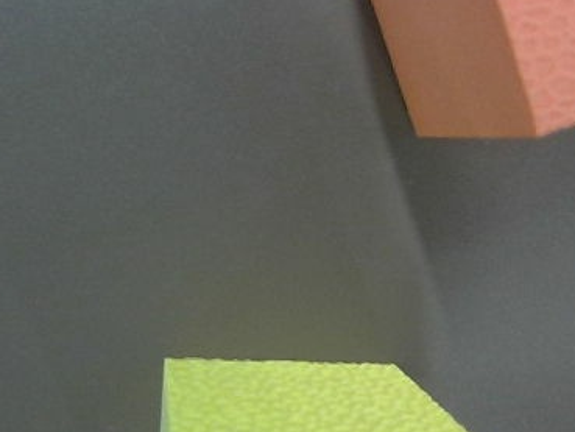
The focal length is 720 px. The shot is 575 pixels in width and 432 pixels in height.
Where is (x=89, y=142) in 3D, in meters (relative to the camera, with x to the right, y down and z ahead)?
(-0.049, -0.018, 0.173)

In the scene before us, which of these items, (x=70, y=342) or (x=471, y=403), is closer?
(x=70, y=342)

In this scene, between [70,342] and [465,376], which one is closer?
[70,342]

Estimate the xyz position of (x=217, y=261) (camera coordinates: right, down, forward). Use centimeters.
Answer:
(-1.8, 1.1, 18.2)

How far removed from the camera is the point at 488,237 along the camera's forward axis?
19.6 cm

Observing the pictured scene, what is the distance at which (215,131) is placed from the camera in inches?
7.03

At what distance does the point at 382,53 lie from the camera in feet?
0.60

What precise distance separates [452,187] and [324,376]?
59mm

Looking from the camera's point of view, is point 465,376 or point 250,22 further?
point 465,376

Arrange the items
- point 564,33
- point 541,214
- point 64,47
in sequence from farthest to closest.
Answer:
point 541,214 > point 64,47 > point 564,33

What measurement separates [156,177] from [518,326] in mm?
105

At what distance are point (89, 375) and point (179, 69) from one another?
8.0cm

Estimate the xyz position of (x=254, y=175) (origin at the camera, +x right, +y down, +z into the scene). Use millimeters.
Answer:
(-8, -10, 182)

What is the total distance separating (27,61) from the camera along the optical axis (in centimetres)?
16.8

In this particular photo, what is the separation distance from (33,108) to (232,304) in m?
0.07

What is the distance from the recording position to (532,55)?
4.92 inches

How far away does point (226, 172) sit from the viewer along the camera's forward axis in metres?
0.18

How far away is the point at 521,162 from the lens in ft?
0.64

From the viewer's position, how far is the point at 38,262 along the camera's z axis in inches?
6.84

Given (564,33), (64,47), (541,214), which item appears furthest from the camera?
(541,214)

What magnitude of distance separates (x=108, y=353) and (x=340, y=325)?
6.0 centimetres

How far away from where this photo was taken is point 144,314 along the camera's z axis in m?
0.18

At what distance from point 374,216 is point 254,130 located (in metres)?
0.04
